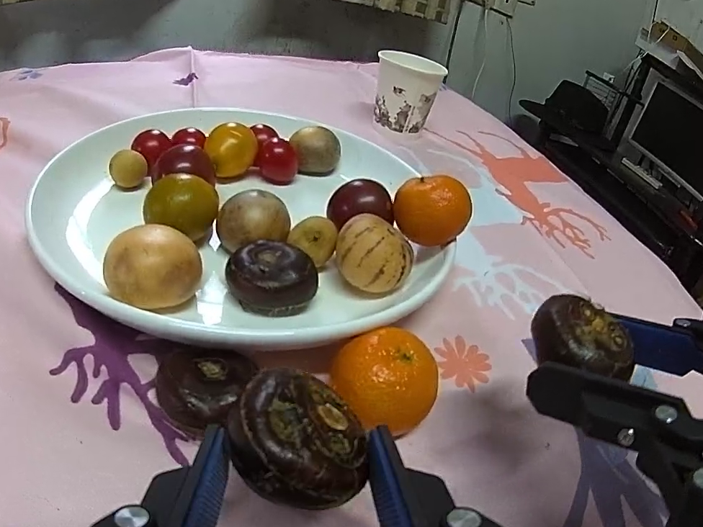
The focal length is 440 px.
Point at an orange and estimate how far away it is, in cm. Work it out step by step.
Location: (386, 374)
Opposite edges: (355, 337), (423, 419)
Size in the image = √((423 - 355)² + (419 - 337)²) = 107 px
Physical size ≈ 4.3 cm
Depth = focal length × physical size / size in the image = 440 × 4.3 / 107 = 17.7 cm
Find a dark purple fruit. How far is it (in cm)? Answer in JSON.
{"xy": [297, 445], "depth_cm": 10.3}
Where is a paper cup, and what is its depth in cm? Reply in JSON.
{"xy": [410, 81], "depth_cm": 37.0}
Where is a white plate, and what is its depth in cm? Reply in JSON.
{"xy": [78, 211], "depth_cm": 24.1}
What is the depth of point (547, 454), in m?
0.189
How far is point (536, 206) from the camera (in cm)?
35.9
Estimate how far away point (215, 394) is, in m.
0.158
